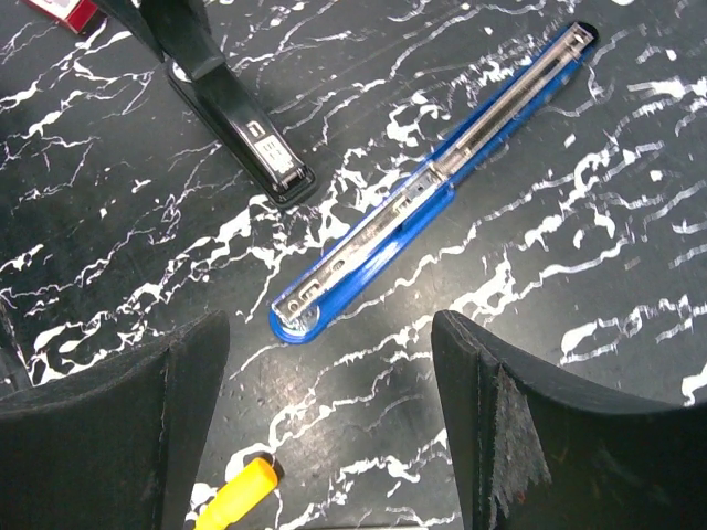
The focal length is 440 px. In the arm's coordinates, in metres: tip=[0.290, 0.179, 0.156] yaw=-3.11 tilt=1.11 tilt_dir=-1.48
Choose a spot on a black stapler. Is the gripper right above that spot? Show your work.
Black stapler: at (172, 28)
Where the gripper would land: (362, 342)
Offset right in the picture ≈ -0.108 m
Offset up in the picture ≈ 0.186 m
Picture right, in the arm's axes = (cos(yaw), sin(yaw)) = (cos(-3.11), sin(-3.11)) = (-1.000, -0.032)
Picture up, in the arm's axes = (-sin(yaw), cos(yaw)) = (0.032, -1.000)
Move = offset right · picture right + offset up · picture up = -0.108 · (-1.000, -0.032) + 0.186 · (0.032, -1.000) = (0.114, -0.183) m
New position = tip + move = (0.290, 0.179) + (0.114, -0.183) = (0.404, -0.004) m
Length of the move = √(0.114² + (-0.183)²) = 0.216 m
Lined up (within 0.02 m)? 0.216 ≥ 0.02, so no
